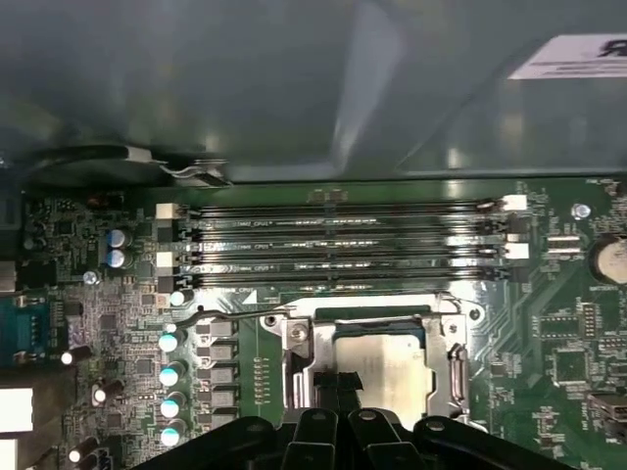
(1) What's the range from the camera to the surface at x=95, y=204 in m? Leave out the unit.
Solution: 0.181
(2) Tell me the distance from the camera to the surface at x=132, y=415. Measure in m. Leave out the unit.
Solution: 0.178
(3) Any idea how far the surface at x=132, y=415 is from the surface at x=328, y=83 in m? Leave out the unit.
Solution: 0.172
